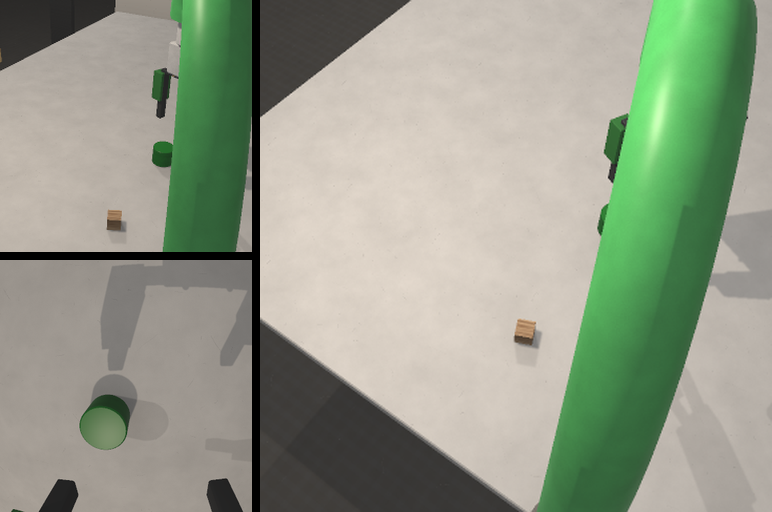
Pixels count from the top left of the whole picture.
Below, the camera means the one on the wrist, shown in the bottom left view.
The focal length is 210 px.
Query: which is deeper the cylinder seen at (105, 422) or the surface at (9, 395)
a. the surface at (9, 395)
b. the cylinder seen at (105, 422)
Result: a. the surface at (9, 395)
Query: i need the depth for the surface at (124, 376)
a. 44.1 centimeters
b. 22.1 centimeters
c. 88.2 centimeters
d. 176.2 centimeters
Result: b. 22.1 centimeters
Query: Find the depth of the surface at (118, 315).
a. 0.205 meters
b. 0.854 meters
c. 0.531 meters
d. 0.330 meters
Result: a. 0.205 meters
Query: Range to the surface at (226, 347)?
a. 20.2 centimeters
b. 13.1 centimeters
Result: a. 20.2 centimeters
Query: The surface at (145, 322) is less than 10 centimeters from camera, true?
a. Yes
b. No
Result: b. No
